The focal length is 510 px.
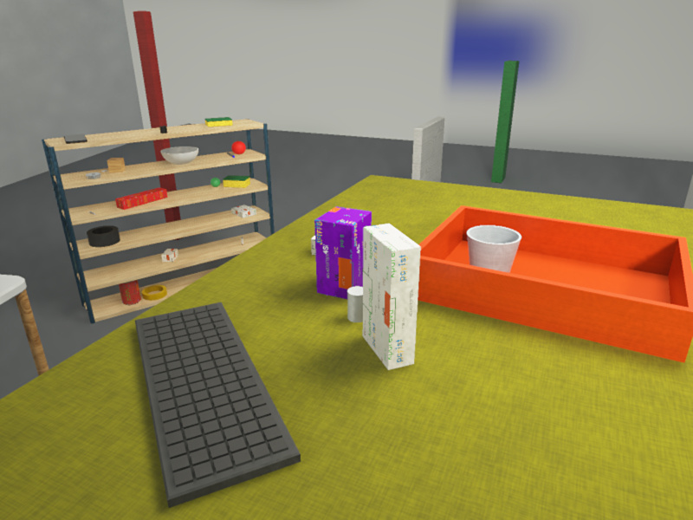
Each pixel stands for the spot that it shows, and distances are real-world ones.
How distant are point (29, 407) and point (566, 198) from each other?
4.180ft

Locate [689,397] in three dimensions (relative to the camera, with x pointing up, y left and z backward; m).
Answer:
(-0.165, -0.413, -0.613)

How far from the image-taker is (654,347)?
0.688 m

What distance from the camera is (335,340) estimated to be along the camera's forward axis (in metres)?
0.733

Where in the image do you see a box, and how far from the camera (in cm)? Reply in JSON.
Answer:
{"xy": [340, 250], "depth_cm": 81.5}

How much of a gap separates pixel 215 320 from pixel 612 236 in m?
0.717

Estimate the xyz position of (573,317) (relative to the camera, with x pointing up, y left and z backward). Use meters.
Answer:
(-0.082, -0.324, -0.727)

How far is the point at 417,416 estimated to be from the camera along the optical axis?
58.5 centimetres

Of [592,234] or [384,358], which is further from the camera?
[592,234]

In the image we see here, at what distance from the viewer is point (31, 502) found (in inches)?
18.91

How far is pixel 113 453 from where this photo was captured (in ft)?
1.757

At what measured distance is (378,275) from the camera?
25.46 inches

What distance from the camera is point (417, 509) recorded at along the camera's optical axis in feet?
1.544

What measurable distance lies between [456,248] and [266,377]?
0.533 metres

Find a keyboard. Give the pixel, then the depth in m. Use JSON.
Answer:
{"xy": [208, 405], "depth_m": 0.580}

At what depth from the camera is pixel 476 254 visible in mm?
862

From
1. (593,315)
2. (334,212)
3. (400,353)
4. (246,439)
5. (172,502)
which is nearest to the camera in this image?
(172,502)

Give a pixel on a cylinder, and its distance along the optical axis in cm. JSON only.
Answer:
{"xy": [355, 304], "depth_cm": 76.5}

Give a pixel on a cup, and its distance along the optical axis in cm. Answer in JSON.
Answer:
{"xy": [490, 251], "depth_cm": 84.4}

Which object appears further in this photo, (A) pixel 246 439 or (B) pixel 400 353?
(B) pixel 400 353

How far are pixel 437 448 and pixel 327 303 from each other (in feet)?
1.131
